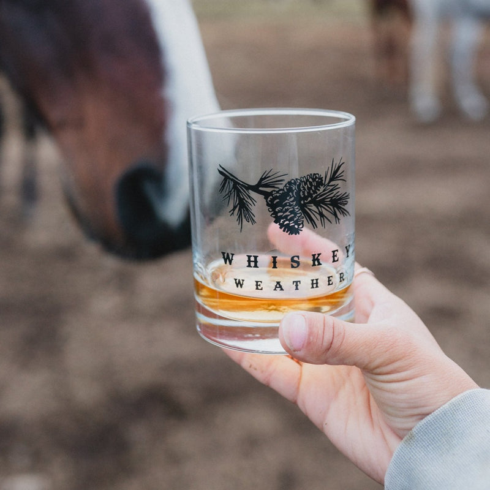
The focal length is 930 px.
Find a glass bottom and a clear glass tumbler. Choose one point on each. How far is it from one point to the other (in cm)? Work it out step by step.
Glass bottom: at (250, 330), depth ≈ 43.6 cm
Clear glass tumbler: at (270, 220), depth ≈ 42.5 cm
Difference in the image plane ≈ 5.2 cm
Depth difference = 43.6 - 42.5 = 1.1 cm
Straight-line distance = √(difference in the image plane² + depth difference²) = √(5.2² + 1.1²) = 5.3 cm
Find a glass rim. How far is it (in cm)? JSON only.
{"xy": [271, 112], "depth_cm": 49.0}
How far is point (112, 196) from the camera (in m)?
0.59
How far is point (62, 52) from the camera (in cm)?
62.2
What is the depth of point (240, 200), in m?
0.42
